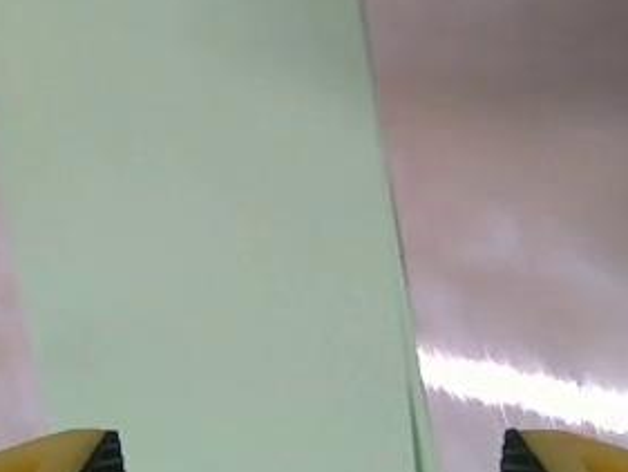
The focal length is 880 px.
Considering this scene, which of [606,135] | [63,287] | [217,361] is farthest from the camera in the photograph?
[63,287]

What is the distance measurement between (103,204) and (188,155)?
2.8 centimetres

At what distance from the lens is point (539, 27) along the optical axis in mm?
113

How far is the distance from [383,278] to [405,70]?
0.034 meters

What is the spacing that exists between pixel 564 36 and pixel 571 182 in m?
0.019

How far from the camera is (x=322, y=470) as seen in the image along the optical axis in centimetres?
16.3

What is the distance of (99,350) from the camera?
0.634ft

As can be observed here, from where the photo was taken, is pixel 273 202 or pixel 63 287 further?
pixel 63 287

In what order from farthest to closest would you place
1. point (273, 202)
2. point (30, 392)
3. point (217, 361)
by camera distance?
point (30, 392) > point (217, 361) > point (273, 202)

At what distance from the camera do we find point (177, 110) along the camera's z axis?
0.157 m

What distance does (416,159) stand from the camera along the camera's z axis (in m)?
0.131

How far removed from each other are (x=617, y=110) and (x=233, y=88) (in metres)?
0.065

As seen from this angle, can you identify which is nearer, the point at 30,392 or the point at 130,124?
the point at 130,124

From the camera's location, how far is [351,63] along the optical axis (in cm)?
13.2

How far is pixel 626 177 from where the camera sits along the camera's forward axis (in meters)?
0.113

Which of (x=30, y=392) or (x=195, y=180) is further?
(x=30, y=392)

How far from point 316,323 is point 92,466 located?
0.233 ft

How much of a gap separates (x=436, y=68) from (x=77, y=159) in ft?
0.282

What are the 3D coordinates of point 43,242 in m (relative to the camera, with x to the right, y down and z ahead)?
(-0.060, 0.001, 0.194)

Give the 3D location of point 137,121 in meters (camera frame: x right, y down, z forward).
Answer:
(-0.033, -0.022, 0.165)

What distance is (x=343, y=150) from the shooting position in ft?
0.453

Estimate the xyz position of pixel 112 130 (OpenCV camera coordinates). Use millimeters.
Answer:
(-39, -21, 169)

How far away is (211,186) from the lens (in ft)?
0.518
